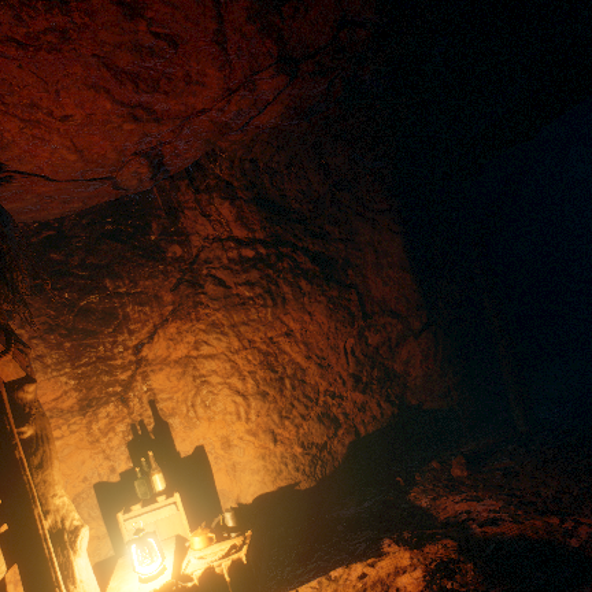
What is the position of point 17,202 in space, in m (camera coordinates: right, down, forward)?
(-2.97, -0.98, 4.96)

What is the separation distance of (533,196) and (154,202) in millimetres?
5554

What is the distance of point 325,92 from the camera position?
442 centimetres

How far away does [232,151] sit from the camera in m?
5.18

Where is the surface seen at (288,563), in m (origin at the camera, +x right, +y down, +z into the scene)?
(-0.08, 2.80, 4.37)

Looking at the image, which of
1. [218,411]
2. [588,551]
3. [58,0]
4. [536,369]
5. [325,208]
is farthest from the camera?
[536,369]

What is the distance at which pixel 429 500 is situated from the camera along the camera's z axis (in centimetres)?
498

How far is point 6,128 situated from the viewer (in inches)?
141

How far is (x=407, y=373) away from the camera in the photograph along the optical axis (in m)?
6.60

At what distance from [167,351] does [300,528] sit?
2697mm

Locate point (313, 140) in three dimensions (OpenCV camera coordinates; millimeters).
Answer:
(224, -1890, 5562)

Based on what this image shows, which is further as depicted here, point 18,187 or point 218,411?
point 218,411

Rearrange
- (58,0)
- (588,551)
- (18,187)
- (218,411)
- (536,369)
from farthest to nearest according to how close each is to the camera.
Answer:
(536,369)
(218,411)
(18,187)
(588,551)
(58,0)

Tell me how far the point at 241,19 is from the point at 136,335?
3.90 m

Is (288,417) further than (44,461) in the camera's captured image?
Yes

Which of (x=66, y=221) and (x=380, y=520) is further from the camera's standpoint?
(x=66, y=221)

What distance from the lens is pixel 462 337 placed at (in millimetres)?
6592

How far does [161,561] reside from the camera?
3.85 meters

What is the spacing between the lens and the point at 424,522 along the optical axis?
4.60 metres

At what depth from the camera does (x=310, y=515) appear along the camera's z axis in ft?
17.1

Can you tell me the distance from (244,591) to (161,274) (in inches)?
148

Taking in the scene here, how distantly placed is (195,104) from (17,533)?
12.2ft

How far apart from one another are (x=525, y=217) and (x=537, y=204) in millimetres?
336
